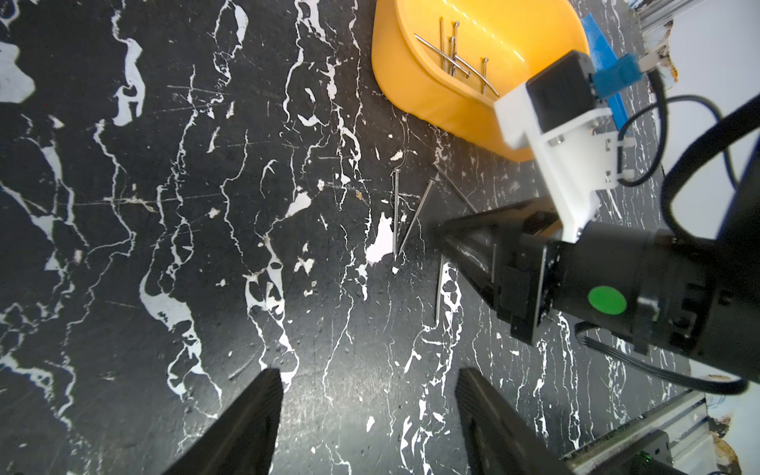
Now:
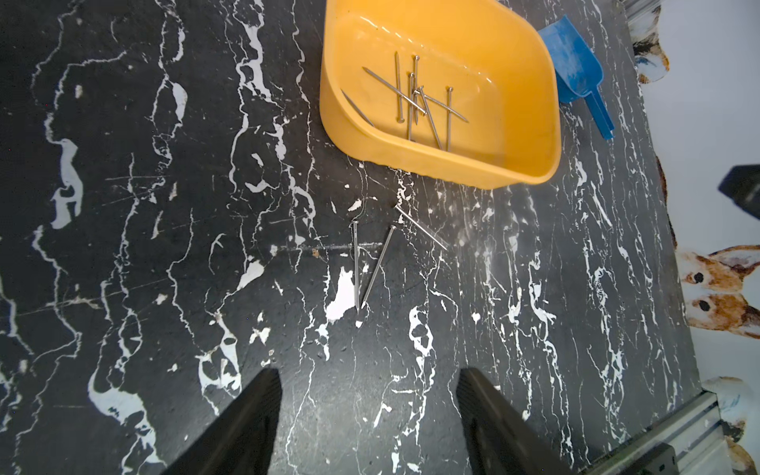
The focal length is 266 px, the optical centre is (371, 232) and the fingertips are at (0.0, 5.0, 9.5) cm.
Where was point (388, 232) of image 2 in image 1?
[426, 186]
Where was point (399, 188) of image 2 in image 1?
[437, 147]
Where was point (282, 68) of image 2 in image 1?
[336, 11]
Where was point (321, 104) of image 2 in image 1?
[374, 49]
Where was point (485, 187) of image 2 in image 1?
[514, 159]
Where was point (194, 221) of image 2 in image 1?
[248, 142]
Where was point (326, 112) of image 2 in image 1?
[379, 54]
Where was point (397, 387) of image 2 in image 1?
[427, 337]
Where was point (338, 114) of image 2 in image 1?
[397, 45]
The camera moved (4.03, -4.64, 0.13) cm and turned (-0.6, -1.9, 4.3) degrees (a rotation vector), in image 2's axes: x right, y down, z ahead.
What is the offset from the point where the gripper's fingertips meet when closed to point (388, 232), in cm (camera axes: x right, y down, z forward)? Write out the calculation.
Same point in image 1: (426, 186)
Lens distortion: small, but non-square pixels can throw off triangulation
Estimated depth ≈ 24.6 cm
Right of the camera = (x - centre x) · depth / focal length = (388 - 371) · 24.6 / 266 = 1.6 cm
Down from the camera = (y - centre y) · depth / focal length = (232 - 232) · 24.6 / 266 = 0.0 cm
Offset = (right, down, depth) - fingertips = (1.6, 0.0, 24.6) - (0.0, 5.0, 9.5) = (1.6, -5.0, 15.1) cm
Between the fingers? no
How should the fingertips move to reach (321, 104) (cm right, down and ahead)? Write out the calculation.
Same point in image 1: (374, 49)
Lens distortion: small
Without the rotation = (374, 49) rotated by (0.6, 1.9, -4.3) degrees = (369, 45)
Parallax in y = 45 - 104 = -59 px
Pixels from centre = 45 - 232 = -187 px
Depth = (focal length · move down - pixels from centre · move ahead) / parallax = (266 · (-4.64) - (-187) · 0.13) / (-59) = (-1234.24 - (-24.31)) / (-59) = -1209.93 / (-59) = 20.5 cm
Right of the camera ≈ -3.8 cm
Down from the camera ≈ -9.2 cm
Offset = (right, down, depth) - fingertips = (-3.8, -9.2, 20.5) - (0.0, 5.0, 9.5) = (-3.8, -14.2, 11.0) cm
Between the fingers? no
